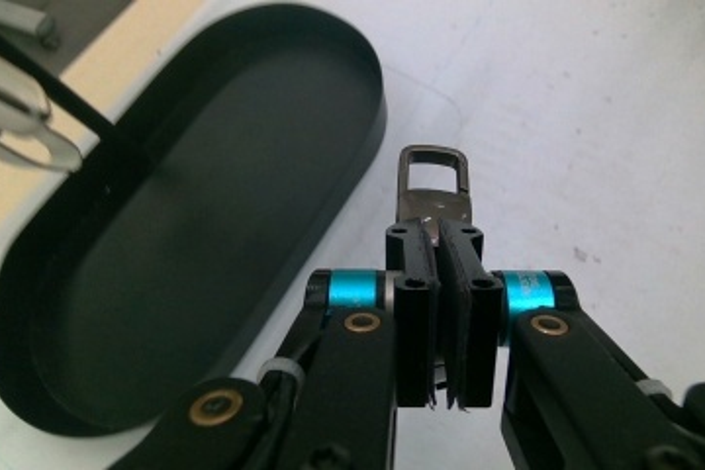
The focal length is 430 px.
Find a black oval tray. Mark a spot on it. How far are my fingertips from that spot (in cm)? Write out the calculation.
Where the fingertips would meet: pixel (426, 263), depth: about 11.4 cm
Black oval tray: pixel (157, 255), depth: about 27.1 cm
Forward = object depth - fingertip depth = 27.1 - 11.4 = 15.7 cm
Right of the fingertips: about -15.9 cm
Down from the fingertips: about 0.6 cm
Straight-line distance = sqrt(forward^2 + right^2 + down^2) = sqrt(15.7^2 + (-15.9)^2 + 0.6^2) = 22.4 cm
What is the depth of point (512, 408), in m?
0.077
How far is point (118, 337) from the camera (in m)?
0.257
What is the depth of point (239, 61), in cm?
31.5
